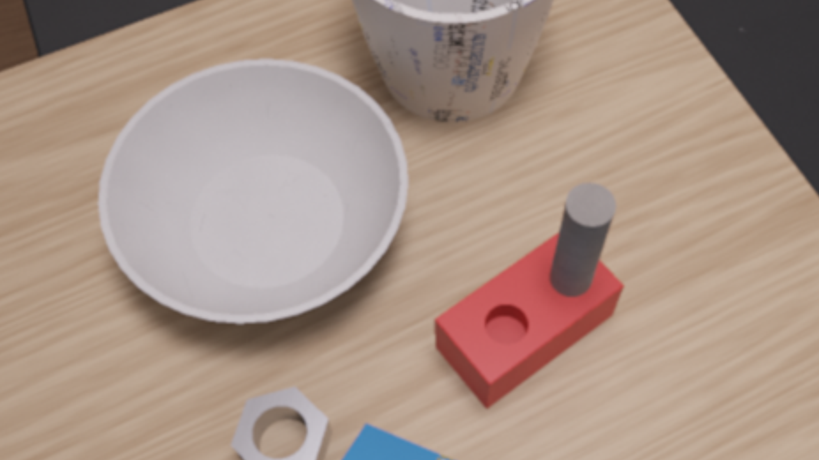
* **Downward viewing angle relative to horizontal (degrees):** 61
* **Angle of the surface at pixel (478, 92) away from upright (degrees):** 11
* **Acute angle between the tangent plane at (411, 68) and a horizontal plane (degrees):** 81
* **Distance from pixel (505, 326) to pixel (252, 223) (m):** 0.12
